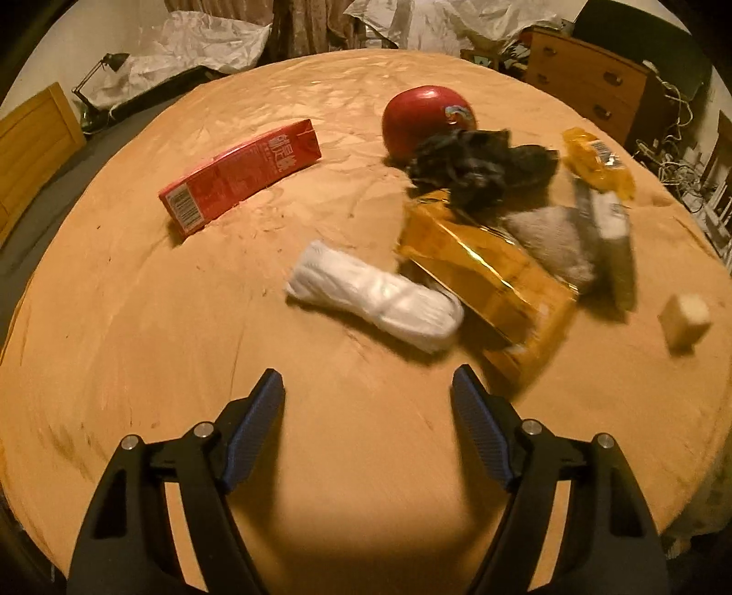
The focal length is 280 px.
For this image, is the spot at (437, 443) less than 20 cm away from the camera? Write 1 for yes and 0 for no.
1
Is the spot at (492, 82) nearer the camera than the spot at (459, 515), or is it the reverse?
the spot at (459, 515)
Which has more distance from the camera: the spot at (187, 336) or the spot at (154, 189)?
the spot at (154, 189)
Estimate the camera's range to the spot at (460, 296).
12 cm
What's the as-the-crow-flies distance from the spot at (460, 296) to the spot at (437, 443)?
7 cm
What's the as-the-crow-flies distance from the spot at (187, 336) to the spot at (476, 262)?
16 cm
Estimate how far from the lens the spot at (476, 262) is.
12 cm
